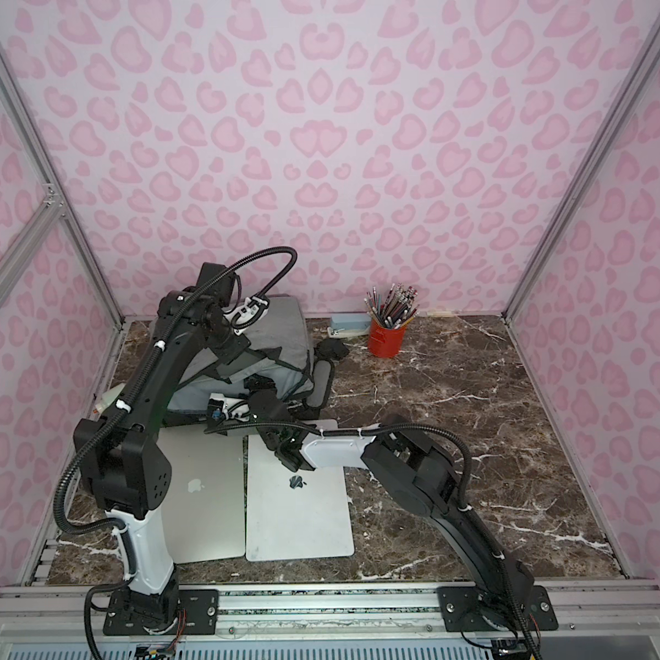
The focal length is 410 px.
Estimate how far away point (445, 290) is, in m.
1.21
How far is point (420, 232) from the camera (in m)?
1.07
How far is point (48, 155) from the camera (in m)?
0.90
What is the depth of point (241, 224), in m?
1.04
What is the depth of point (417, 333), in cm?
119.5
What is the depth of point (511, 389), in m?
1.06
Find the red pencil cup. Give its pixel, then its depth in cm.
(382, 341), 108.3 cm
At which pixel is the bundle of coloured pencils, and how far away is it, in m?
(399, 306), 1.042 m
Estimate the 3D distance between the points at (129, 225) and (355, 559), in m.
0.93
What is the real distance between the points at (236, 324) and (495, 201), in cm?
71.5
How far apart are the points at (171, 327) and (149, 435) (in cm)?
15.9
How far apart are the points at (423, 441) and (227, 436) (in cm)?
49.6
